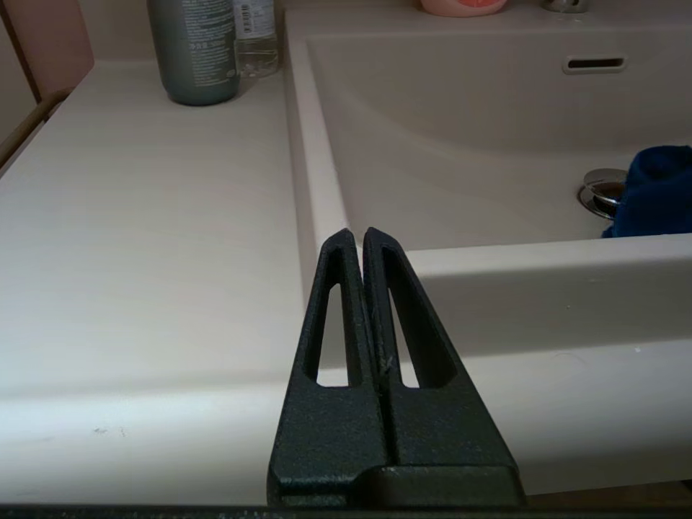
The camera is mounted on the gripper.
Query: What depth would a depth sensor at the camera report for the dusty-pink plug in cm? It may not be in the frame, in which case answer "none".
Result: none
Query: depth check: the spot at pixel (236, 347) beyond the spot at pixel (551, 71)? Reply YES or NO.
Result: NO
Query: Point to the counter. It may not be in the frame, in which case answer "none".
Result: (129, 217)
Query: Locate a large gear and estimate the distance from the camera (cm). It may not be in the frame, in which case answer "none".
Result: none
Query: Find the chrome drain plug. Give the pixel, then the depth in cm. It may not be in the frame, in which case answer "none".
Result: (601, 190), 45.4 centimetres
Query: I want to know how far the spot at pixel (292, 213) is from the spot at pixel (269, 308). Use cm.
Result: 8.4
